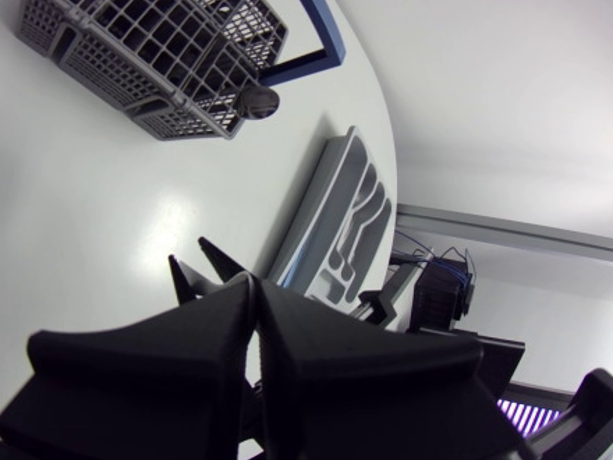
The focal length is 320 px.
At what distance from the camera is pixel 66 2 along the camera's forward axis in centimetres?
11.3

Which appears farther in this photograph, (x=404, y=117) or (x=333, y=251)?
(x=404, y=117)

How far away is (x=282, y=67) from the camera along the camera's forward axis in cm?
24.3

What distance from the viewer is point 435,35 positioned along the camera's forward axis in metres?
0.56

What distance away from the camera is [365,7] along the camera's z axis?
56.4 centimetres

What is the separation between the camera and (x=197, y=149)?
1.161 ft

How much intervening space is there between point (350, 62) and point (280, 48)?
0.41m

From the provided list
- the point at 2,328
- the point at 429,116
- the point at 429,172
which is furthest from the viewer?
the point at 429,172

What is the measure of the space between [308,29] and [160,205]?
0.41m

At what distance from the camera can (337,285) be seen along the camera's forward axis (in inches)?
25.02

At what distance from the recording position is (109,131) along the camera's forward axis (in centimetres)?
26.1

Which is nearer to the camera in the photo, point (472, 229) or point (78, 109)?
point (78, 109)

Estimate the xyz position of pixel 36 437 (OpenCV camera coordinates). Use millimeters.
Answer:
(-33, 29, 23)

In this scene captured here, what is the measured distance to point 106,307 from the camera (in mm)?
288

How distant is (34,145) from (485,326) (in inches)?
91.29

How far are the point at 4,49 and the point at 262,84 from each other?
0.26 meters

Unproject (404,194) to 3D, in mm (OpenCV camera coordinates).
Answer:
(426, -146, 1311)
